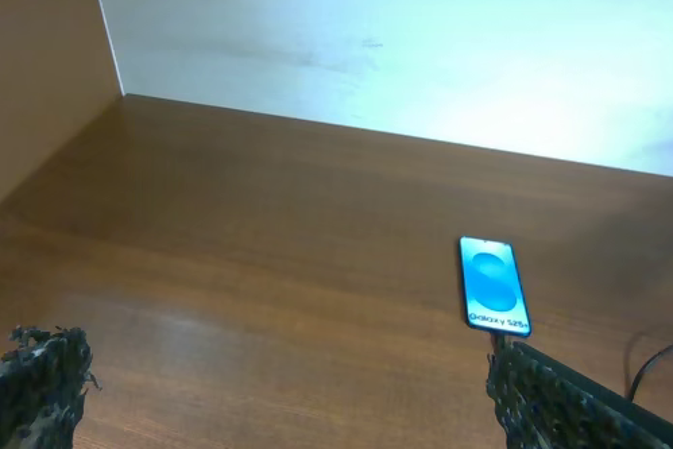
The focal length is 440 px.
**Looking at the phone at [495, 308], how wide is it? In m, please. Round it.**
0.08 meters

